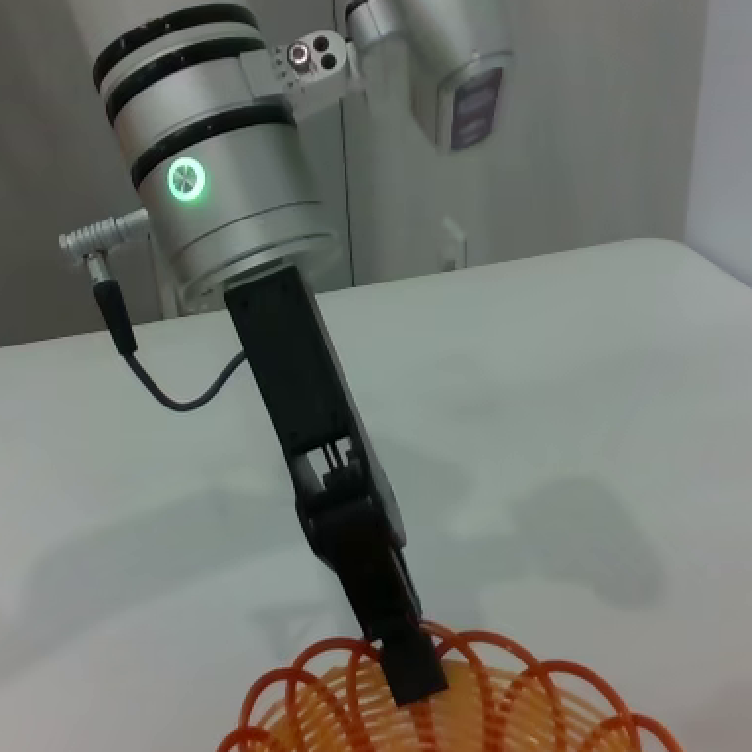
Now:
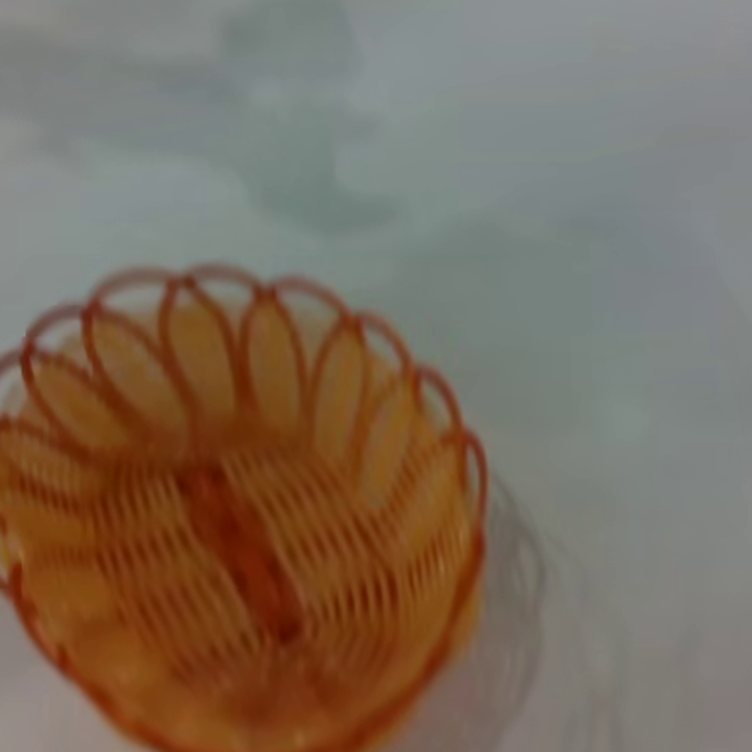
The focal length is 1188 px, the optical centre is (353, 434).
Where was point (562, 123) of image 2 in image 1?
out of view
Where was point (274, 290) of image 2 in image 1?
[547, 670]
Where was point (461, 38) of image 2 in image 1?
[741, 453]
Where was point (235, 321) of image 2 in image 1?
[498, 692]
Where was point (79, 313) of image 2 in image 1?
[348, 645]
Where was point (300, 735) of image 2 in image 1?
out of view
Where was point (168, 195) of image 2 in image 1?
[434, 543]
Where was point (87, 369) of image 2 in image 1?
[344, 703]
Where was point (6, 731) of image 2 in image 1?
out of view
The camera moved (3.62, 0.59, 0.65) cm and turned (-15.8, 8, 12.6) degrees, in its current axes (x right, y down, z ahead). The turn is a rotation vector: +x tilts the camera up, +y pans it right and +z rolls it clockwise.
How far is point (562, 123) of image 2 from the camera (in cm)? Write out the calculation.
In image 1: out of view, so can't triangulate
Depth ≈ 52.7 cm
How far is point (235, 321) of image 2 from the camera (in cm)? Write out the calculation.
In image 1: (498, 692)
Lens distortion: small
Corrected for the turn = (498, 692) rotated by (15.8, -8, -12.6) degrees = (346, 343)
Parallax in x = 346 − 235 = 111 px
Pixels from centre = 346 − 353 = -7 px
Depth = (focal length × move right − pixels from centre × move ahead) ÷ parallax = (1188 × 3.62 − (-7) × 0.65) ÷ 111 = (4300.56 − (-4.55)) ÷ 111 = 4305.11 ÷ 111 = 38.8 cm
